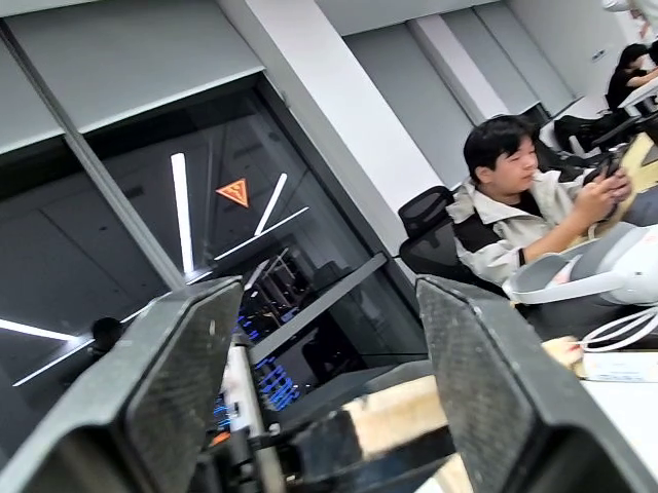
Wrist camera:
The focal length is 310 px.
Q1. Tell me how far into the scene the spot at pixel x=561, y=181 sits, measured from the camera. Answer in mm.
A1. 1075 millimetres

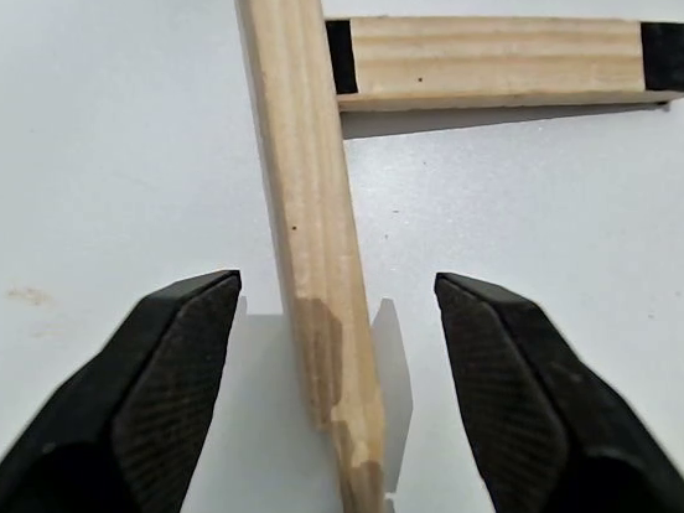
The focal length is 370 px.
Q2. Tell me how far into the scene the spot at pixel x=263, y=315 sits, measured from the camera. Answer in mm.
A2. 127 millimetres

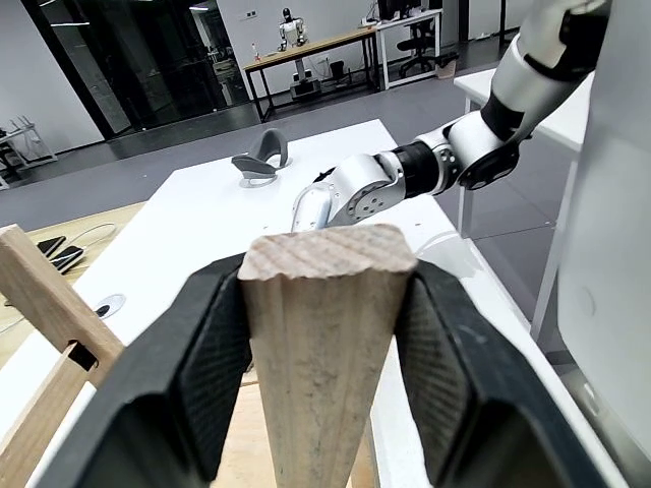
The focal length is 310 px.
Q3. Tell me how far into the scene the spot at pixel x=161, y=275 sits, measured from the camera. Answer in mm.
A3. 552 millimetres

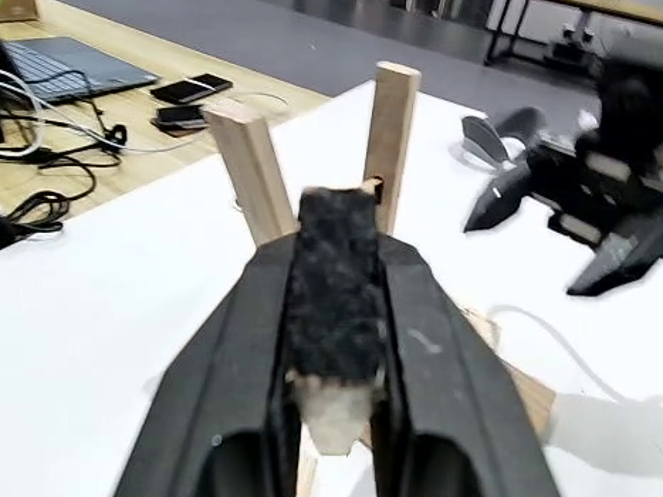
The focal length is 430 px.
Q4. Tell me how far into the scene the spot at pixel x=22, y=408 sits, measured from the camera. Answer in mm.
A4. 334 millimetres

